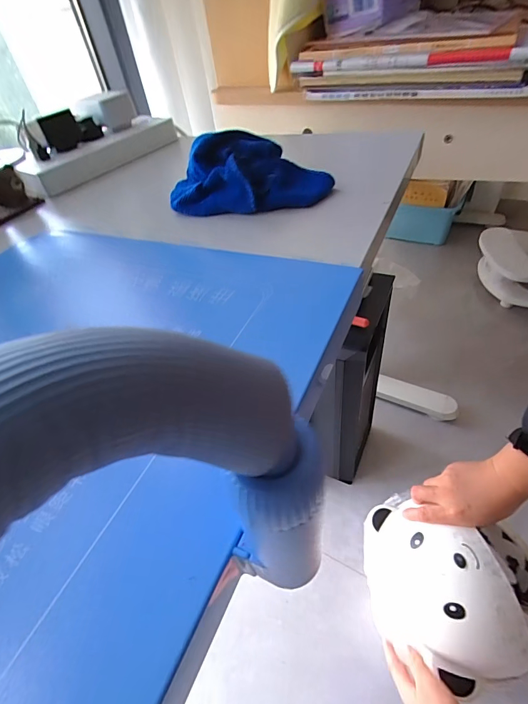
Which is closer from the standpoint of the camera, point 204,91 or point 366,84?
point 366,84

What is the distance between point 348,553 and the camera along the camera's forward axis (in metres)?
0.78

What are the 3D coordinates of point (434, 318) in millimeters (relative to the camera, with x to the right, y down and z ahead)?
(592, -116, 1265)

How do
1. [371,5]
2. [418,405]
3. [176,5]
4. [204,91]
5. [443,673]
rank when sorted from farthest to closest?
1. [418,405]
2. [204,91]
3. [176,5]
4. [371,5]
5. [443,673]

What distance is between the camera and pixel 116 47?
0.81 m

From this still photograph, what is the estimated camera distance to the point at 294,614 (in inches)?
28.11

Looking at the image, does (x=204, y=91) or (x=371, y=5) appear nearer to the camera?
(x=371, y=5)

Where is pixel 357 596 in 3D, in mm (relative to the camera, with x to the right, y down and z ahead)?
(187, 489, 727)

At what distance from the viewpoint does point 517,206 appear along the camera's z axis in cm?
147.8

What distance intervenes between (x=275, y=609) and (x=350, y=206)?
76.0 centimetres

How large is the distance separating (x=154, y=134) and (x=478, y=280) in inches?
48.48

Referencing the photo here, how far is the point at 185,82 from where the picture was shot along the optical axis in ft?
2.31

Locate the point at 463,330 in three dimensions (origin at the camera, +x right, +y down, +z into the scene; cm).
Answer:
(67.1, -7.2, 122.1)

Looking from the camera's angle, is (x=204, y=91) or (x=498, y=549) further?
(x=204, y=91)

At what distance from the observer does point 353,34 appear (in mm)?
527

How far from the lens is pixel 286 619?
2.323ft

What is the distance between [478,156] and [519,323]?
82.4 centimetres

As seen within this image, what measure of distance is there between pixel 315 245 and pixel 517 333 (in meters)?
0.89

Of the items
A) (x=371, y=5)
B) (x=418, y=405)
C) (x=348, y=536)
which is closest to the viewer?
(x=371, y=5)

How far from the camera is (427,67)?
461mm

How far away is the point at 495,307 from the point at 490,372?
0.927 feet

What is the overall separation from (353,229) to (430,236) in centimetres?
102.7

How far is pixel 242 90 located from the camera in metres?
0.62
